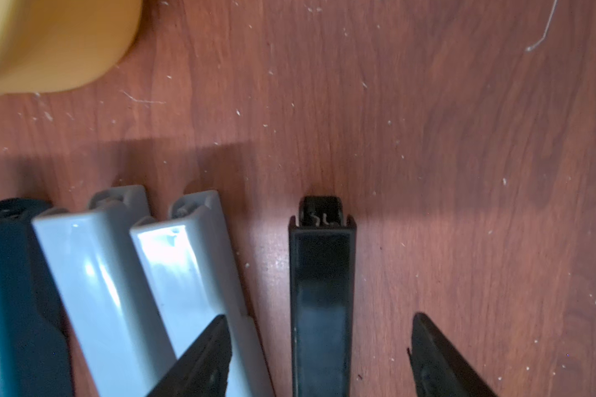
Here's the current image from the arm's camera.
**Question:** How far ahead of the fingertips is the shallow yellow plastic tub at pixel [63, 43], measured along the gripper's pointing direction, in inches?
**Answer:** The along-axis distance from the fingertips to the shallow yellow plastic tub at pixel [63, 43] works out to 1.0 inches.

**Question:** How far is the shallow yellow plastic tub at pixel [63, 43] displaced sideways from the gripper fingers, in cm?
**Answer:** The lateral move that lines the hand up with the shallow yellow plastic tub at pixel [63, 43] is 7.6 centimetres to the left.

